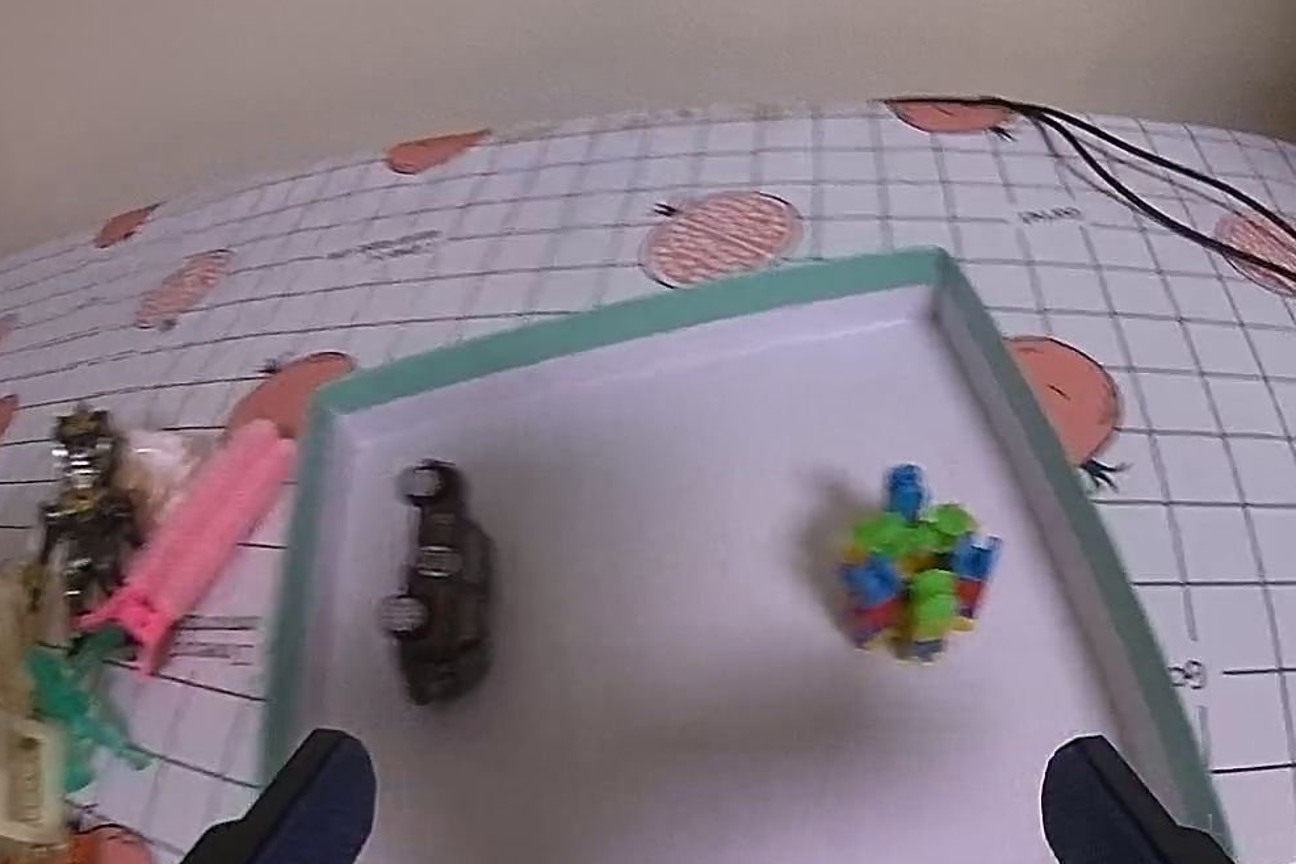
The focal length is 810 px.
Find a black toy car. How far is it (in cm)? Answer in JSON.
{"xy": [439, 581], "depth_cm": 20.9}
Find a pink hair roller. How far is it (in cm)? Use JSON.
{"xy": [202, 541], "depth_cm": 24.5}
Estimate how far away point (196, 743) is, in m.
0.225
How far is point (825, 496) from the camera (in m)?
0.243
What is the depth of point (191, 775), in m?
0.218
